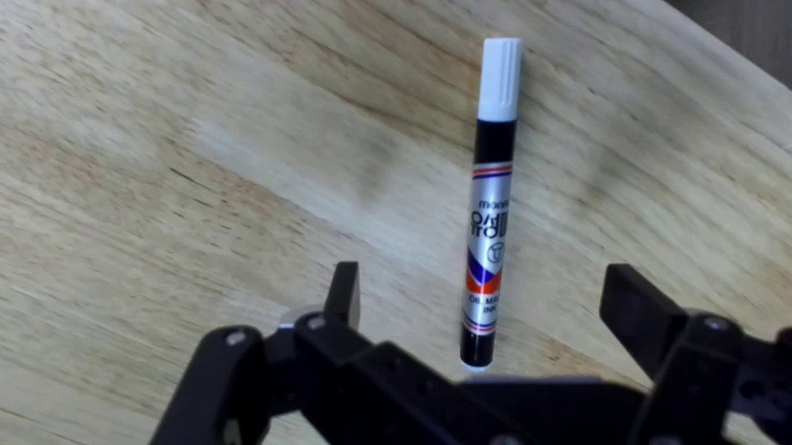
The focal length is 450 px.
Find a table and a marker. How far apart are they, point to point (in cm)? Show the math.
Table: pixel (185, 122), depth ≈ 18.7 cm
Marker: pixel (490, 203), depth ≈ 17.9 cm
Offset in the image plane ≈ 12.8 cm
Depth offset = 18.7 - 17.9 = 0.8 cm
Straight-line distance = √(offset in the image plane² + depth offset²) = √(12.8² + 0.8²) = 12.8 cm
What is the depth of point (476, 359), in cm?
21.0
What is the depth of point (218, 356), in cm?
10.0
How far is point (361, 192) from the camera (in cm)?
19.5
